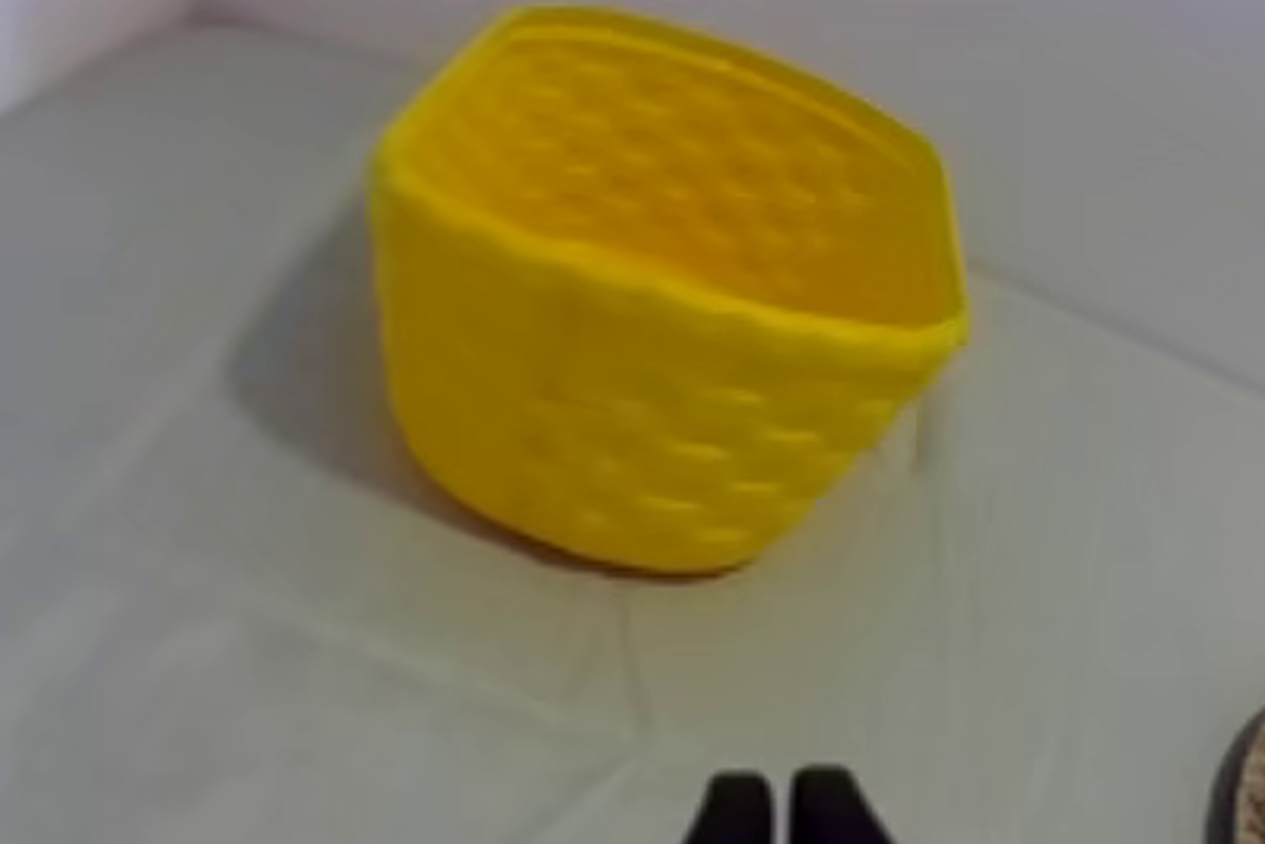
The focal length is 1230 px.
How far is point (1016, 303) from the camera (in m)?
0.690
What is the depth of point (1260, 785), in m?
0.425
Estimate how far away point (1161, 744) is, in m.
0.445
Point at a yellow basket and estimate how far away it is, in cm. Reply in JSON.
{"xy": [664, 223], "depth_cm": 54.1}
